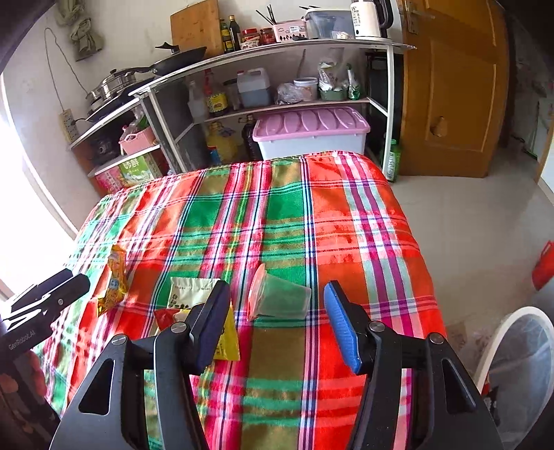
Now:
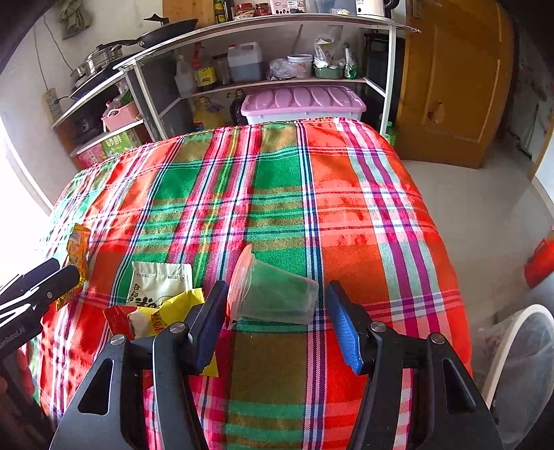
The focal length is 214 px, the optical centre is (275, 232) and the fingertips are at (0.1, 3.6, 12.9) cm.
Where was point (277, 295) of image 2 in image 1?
[284, 300]
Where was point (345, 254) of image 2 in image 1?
[335, 269]
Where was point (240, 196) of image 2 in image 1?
[255, 226]
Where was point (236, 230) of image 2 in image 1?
[253, 253]
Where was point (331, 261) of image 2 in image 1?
[324, 275]
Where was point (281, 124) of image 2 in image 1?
[288, 160]
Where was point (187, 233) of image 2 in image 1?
[214, 255]
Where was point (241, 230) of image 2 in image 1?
[257, 253]
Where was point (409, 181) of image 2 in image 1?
[395, 206]
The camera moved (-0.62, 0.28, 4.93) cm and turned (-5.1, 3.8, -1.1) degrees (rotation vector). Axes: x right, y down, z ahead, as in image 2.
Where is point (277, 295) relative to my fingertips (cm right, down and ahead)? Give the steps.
Match in image 1: (284, 300)
Lens distortion: small
With the camera's turn undone = (284, 300) rotated by (5.1, -3.8, 1.1) degrees = (269, 280)
Disparity in y = 280 − 295 = -15 px
Pixels from centre = 280 − 232 = 48 px
Depth = (focal length × move down − pixels from centre × move ahead) / disparity = (214 × 0.28 − 48 × 4.93) / (-15) = (59.92 − 236.64) / (-15) = -176.72 / (-15) = 11.8 cm
Right of the camera = (x − centre x) × depth / focal length = (277 − 275) × 11.8 / 214 = 0.1 cm
Down from the camera = (y − centre y) × depth / focal length = (295 − 232) × 11.8 / 214 = 3.5 cm
From the fingertips = (right, down, depth) − fingertips = (0.1, 3.5, 11.8) − (0.1, 3.6, 12.9) = (0.0, -0.1, -1.1) cm
Between the fingers? yes
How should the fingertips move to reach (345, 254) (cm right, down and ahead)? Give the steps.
Match in image 1: (335, 269)
Lens distortion: small
With the camera's turn undone = (335, 269) rotated by (5.1, -3.8, 1.1) degrees = (319, 250)
Disparity in x = 319 − 345 = -26 px
Pixels from centre = 319 − 275 = 44 px
Depth = (focal length × move right − pixels from centre × move ahead) / disparity = (214 × (-0.62) − 44 × 4.93) / (-26) = (-132.68 − 216.92) / (-26) = -349.6 / (-26) = 13.4 cm
Right of the camera ≈ 4.6 cm
Down from the camera ≈ 1.4 cm
From the fingertips = (right, down, depth) − fingertips = (4.6, 1.4, 13.4) − (0.1, 3.6, 12.9) = (4.5, -2.2, 0.5) cm
Between the fingers? no
